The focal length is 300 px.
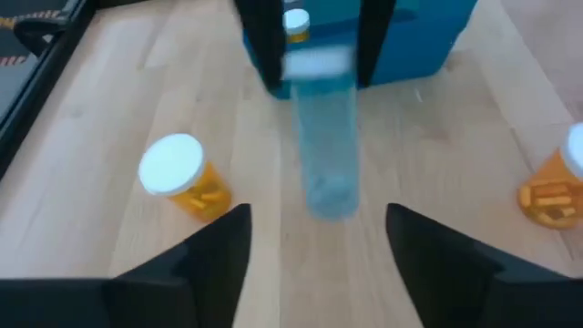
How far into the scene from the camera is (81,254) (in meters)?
0.25

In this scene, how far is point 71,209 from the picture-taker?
271 mm

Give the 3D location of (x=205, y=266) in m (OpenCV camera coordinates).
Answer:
(-0.020, 0.022, 0.066)

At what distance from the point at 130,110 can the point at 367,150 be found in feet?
0.85

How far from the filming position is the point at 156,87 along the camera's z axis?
0.34 meters

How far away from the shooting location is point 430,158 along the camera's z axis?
23.5 cm

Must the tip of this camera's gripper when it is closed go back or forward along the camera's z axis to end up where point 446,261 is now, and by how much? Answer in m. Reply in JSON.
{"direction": "back", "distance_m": 0.038}

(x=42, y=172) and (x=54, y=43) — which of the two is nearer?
(x=42, y=172)

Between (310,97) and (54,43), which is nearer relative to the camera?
(310,97)

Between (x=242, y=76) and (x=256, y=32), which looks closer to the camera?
(x=256, y=32)

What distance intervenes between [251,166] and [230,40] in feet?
0.61

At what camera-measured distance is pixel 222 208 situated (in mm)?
238

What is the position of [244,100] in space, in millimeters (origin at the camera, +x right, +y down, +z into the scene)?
(-51, -68, 303)

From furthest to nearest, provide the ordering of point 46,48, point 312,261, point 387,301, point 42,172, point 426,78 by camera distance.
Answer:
point 46,48, point 42,172, point 426,78, point 312,261, point 387,301

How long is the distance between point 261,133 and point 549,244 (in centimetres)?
23.0

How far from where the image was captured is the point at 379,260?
20.3cm

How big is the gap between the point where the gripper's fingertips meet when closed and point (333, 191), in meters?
0.01

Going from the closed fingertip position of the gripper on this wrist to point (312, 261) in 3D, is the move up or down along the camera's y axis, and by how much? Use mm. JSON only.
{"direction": "down", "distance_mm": 49}

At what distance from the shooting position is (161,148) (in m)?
0.20

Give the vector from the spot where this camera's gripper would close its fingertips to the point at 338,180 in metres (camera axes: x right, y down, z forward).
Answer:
(0.007, -0.014, 0.007)

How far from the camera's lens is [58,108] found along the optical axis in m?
0.35

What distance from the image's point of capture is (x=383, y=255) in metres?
0.20

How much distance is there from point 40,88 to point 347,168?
422 millimetres

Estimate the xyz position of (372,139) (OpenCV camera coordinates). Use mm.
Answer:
(67, -23, 253)

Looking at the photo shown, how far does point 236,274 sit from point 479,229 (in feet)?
0.61

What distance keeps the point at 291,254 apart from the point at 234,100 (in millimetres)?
172

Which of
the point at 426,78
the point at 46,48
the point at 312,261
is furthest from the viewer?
the point at 46,48
